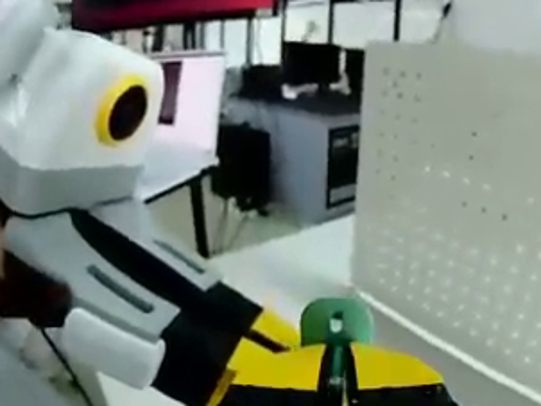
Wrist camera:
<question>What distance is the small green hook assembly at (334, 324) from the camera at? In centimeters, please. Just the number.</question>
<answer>12.4</answer>
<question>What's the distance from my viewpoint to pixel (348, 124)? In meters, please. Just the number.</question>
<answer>2.366</answer>
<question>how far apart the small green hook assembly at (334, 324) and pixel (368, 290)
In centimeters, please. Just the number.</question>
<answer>44.5</answer>
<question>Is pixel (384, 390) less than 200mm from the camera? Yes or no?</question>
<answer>Yes.</answer>
